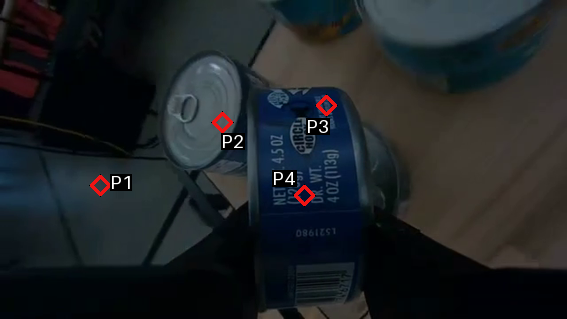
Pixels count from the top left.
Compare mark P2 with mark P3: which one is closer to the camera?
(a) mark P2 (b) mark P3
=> b
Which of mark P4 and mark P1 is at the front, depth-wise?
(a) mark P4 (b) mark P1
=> a
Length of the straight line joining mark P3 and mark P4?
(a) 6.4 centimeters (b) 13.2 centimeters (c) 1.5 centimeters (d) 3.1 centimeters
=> d
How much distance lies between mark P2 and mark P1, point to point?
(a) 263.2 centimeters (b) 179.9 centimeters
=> a
